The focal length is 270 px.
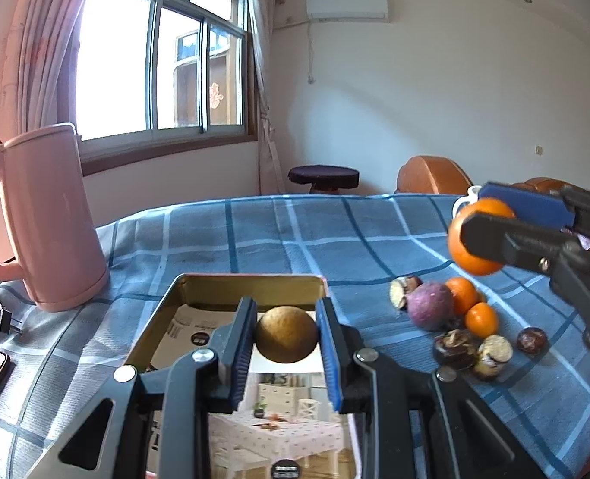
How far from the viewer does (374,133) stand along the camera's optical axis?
7.484 feet

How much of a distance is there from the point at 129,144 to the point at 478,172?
2839 mm

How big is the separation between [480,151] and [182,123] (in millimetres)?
2597

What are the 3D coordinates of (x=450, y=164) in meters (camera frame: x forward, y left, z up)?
(1.336, -0.937, 0.449)

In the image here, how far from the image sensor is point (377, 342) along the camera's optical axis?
22.2cm

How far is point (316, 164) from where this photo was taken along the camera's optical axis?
2.563 m

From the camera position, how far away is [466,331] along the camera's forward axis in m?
0.224

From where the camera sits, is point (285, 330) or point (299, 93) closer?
point (285, 330)

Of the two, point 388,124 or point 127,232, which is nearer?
point 127,232

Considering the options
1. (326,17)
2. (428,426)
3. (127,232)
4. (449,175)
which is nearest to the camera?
(428,426)

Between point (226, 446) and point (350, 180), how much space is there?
208.0 cm

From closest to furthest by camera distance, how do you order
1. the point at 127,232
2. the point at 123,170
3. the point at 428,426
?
the point at 428,426, the point at 127,232, the point at 123,170

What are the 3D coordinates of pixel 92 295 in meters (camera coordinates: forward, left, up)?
(0.264, 0.264, -0.073)

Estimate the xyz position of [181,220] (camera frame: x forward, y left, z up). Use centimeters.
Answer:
(39.5, 18.2, 3.0)

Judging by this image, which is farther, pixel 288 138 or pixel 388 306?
pixel 288 138

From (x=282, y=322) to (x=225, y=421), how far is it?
0.379 ft

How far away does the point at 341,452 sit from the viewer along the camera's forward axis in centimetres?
12.7

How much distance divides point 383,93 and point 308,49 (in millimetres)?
848

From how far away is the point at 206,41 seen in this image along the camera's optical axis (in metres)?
1.395

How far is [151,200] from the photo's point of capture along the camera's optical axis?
1.223 metres

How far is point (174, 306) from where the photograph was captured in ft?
0.768

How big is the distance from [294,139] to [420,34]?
1.727 metres

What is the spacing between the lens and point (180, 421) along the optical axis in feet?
0.159
